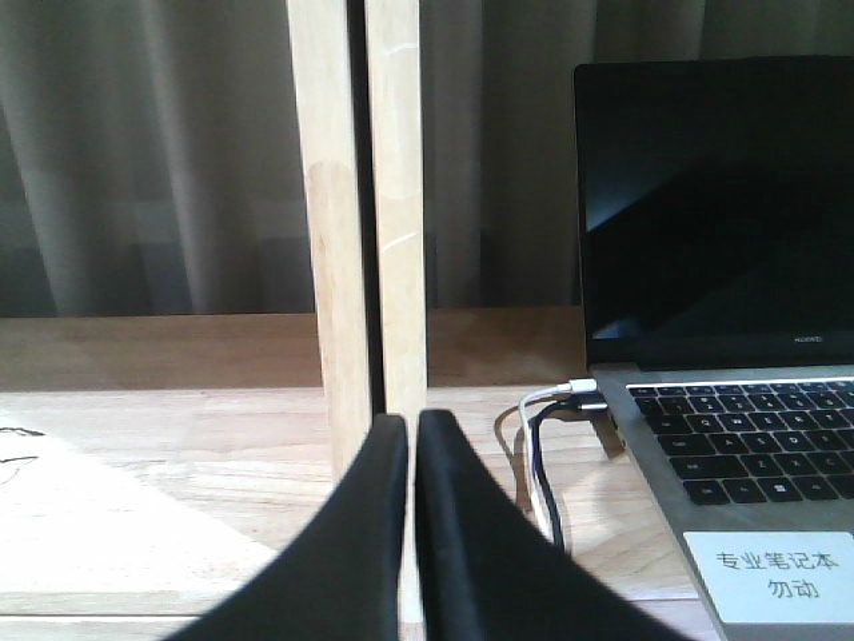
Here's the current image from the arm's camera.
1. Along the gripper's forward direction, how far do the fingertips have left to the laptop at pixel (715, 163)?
14.4 inches
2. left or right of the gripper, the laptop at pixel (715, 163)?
right
